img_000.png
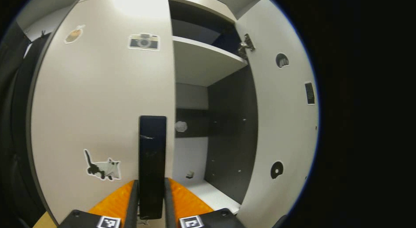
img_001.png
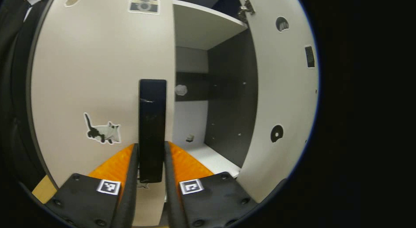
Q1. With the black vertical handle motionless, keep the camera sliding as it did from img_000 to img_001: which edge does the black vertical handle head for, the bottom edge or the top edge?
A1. The top edge

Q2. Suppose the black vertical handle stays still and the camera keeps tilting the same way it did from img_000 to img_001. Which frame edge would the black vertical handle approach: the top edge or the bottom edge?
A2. The top edge

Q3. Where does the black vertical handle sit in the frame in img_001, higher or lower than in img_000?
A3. Higher

